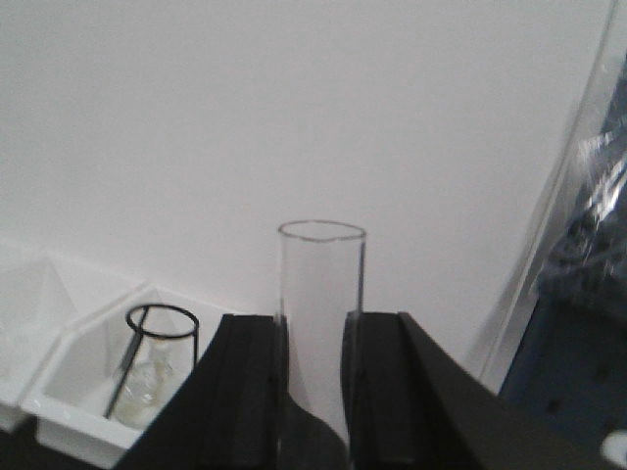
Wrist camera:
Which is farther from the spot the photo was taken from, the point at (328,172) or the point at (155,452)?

The point at (328,172)

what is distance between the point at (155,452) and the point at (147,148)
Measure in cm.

62.8 centimetres

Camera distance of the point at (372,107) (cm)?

60.6 centimetres

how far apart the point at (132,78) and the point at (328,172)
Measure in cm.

28.3 centimetres

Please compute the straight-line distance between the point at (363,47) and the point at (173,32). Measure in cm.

24.1 centimetres

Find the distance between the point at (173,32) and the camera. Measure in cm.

62.0 centimetres

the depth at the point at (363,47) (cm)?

59.5 centimetres

